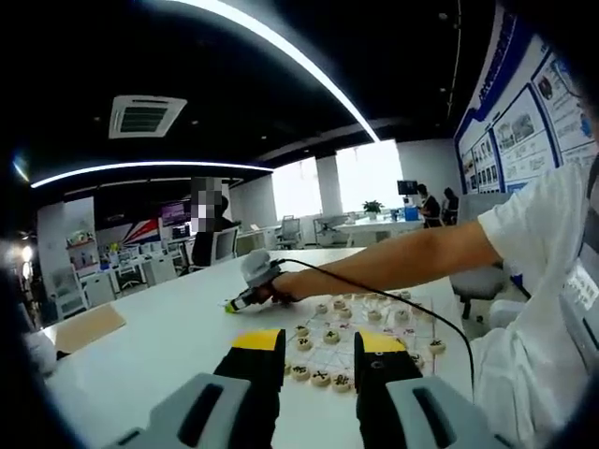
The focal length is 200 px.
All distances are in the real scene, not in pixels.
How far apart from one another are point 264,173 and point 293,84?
3.983m

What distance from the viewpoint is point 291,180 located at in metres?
5.669

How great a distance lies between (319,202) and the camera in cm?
532.7

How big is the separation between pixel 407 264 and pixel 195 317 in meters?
0.513

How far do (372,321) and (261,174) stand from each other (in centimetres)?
637.8

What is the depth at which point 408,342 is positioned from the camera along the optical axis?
0.257 meters

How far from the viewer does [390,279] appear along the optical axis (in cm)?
31.4

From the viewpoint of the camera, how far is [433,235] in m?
0.287

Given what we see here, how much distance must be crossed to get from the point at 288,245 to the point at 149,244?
379.0 cm

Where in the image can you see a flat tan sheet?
[86, 327]

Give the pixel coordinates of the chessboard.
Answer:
(370,327)

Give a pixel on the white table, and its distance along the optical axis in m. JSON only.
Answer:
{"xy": [159, 337], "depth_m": 0.319}

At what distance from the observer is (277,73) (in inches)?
72.90

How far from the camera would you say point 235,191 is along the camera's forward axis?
6507mm

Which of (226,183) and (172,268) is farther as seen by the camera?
(226,183)

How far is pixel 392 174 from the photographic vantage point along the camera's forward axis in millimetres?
4304

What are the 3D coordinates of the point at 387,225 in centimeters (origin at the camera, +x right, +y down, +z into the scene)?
(86.3, -18.7, 220.7)

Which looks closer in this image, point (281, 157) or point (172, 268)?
point (172, 268)

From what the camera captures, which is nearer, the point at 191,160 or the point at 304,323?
the point at 304,323

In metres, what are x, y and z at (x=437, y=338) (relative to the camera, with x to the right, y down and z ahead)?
(0.199, 0.154, 0.245)
